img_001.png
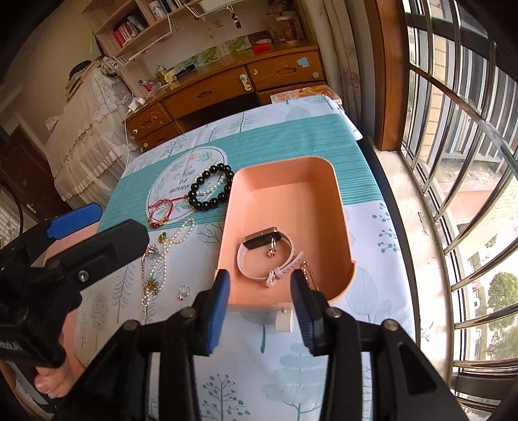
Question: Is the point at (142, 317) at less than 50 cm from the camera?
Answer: Yes.

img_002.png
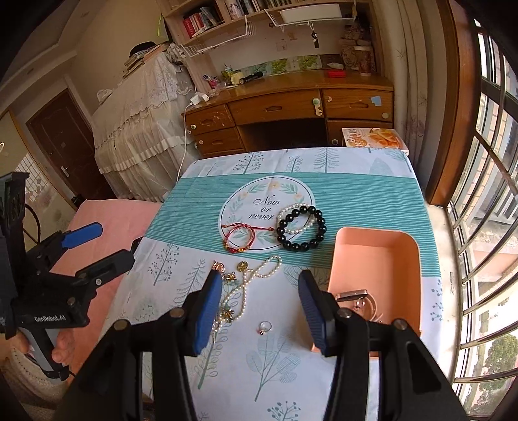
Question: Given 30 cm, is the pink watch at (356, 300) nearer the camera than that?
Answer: Yes.

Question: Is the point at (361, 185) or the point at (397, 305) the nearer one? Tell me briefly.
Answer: The point at (397, 305) sits closer.

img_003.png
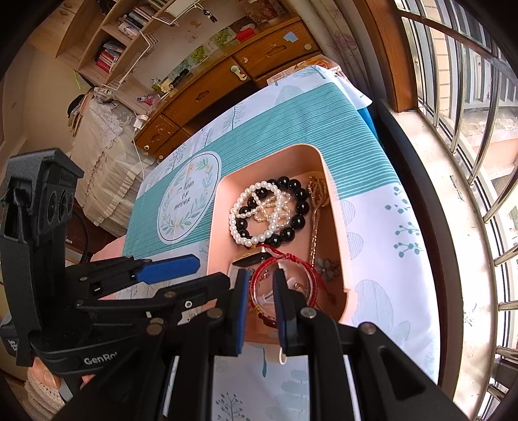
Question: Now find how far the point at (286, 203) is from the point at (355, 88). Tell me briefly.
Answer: Straight line: 40.9 cm.

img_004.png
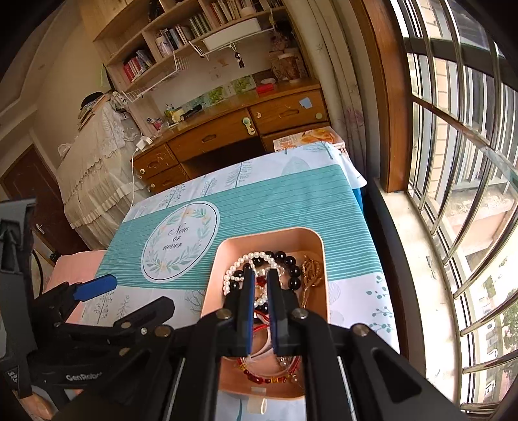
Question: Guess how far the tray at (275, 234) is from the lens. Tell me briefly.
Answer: Roughly 23.3 cm from the viewpoint.

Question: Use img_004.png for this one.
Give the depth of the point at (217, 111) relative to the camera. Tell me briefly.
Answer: 88.2 cm or so.

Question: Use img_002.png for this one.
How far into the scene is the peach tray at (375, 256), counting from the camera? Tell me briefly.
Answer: Close to 26.9 cm.

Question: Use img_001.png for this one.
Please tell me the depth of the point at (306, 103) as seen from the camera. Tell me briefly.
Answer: Close to 39.7 cm.

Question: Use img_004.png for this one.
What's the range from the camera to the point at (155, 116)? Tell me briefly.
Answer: The depth is 123.2 cm.

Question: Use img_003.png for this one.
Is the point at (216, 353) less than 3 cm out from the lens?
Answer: No.

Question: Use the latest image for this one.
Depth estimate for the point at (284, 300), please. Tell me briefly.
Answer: Approximately 9.1 cm.

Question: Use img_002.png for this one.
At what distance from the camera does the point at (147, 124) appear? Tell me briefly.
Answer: Maybe 108.7 cm.

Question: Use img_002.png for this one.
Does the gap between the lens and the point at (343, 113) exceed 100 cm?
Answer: No.

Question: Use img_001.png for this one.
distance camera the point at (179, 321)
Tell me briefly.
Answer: Its depth is about 7.0 cm.

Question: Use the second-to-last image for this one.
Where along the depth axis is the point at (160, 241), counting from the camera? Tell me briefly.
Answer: 36.6 cm from the camera.

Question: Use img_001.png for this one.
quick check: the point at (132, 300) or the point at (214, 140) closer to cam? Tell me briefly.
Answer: The point at (132, 300), I think.

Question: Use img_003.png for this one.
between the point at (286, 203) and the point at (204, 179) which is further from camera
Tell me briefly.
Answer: The more distant is the point at (204, 179).

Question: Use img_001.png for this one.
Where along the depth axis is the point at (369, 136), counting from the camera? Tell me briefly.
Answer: Looks like 77.9 cm.

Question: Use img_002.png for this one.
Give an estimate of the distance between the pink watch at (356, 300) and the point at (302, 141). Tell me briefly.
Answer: Roughly 102.7 cm in a straight line.

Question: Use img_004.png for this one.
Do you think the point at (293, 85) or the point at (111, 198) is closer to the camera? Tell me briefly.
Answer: The point at (293, 85), it seems.

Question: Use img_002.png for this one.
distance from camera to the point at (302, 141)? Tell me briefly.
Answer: Around 107.4 cm.

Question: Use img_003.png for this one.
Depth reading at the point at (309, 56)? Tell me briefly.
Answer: 59.8 cm.

